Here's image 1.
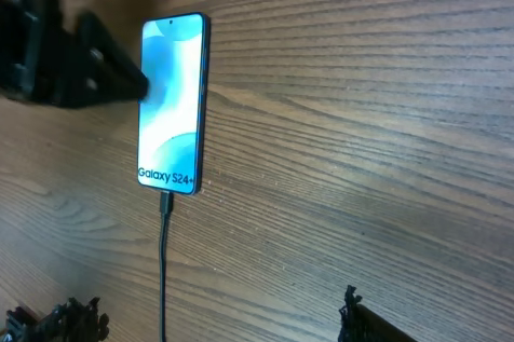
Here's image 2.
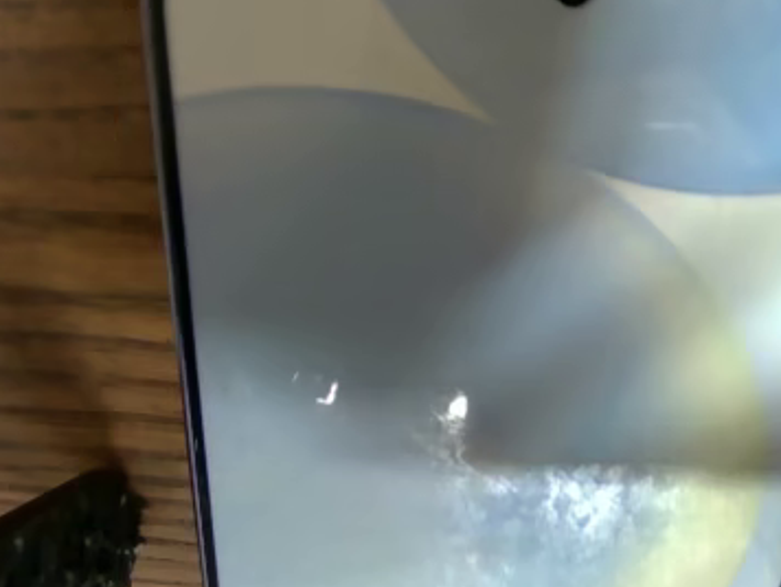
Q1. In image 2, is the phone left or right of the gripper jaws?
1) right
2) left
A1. 1) right

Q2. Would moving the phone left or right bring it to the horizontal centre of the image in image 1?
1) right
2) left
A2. 1) right

